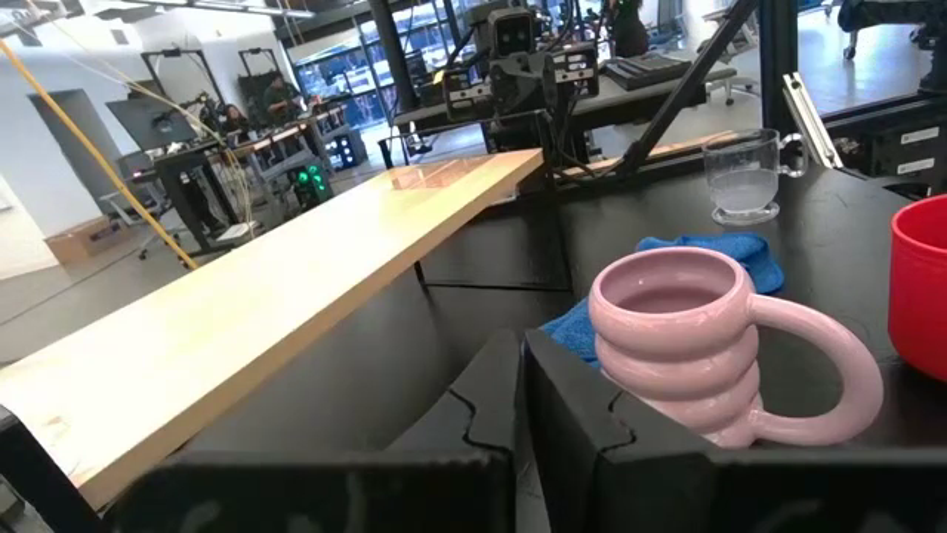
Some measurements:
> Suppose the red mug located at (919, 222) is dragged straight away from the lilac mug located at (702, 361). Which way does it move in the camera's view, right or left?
right
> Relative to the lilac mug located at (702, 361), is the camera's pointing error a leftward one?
yes
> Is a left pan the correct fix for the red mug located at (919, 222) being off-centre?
no
